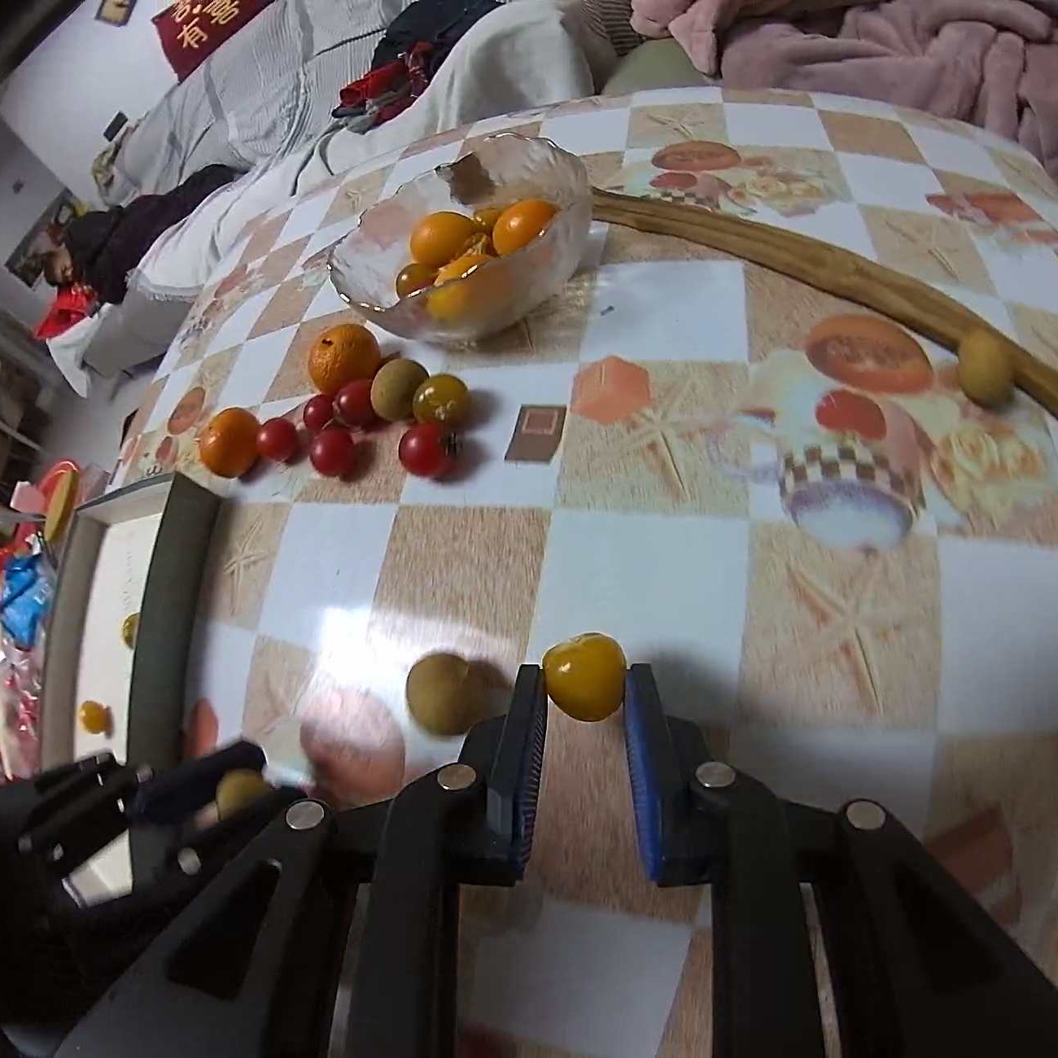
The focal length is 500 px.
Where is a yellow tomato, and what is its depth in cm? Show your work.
Position in the image: (585, 679)
Edges: (579, 635), (593, 721)
Size in pixels = sqrt((593 - 579)**2 + (721 - 635)**2) = 87 px
True size ~ 2.2 cm
Depth = focal length * true size / size in pixels = 500 * 2.2 / 87 = 12.6 cm
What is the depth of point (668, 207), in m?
0.20
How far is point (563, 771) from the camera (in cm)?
14.3
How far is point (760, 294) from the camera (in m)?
0.18
